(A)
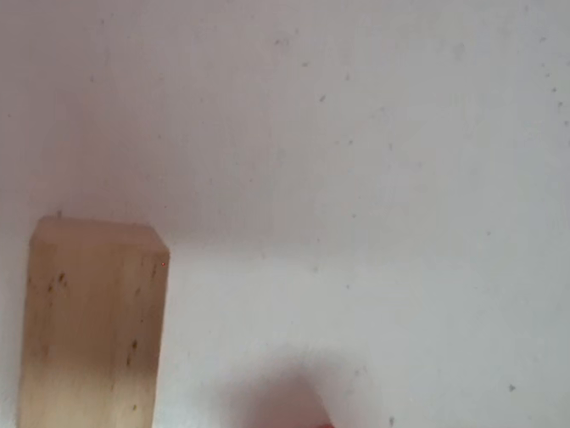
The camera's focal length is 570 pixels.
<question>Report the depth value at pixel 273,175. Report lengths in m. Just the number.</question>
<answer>0.148</answer>
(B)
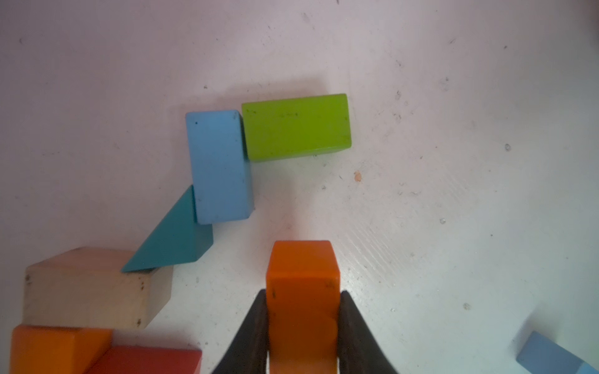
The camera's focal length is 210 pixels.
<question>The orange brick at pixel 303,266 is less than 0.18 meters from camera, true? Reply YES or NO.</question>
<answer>YES</answer>
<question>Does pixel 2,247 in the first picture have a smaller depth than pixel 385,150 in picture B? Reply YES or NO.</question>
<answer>YES</answer>
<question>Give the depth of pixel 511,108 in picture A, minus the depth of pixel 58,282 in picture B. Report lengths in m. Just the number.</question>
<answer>0.059</answer>
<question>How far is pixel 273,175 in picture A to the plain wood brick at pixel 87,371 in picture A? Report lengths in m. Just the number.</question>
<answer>0.065</answer>
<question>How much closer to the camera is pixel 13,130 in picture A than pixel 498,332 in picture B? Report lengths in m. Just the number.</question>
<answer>0.045</answer>
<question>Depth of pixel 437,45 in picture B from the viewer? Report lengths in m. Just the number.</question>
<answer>0.152</answer>
